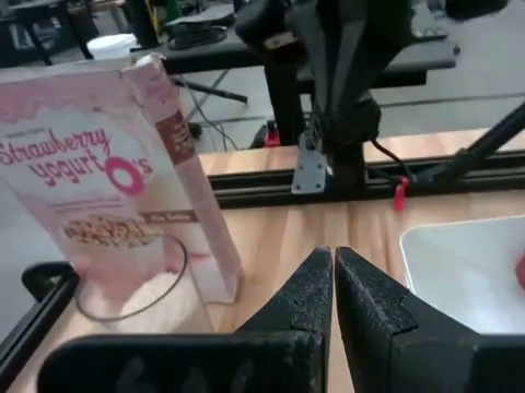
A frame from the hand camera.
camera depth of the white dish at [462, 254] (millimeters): 365
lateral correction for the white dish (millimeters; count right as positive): 156
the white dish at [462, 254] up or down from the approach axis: down
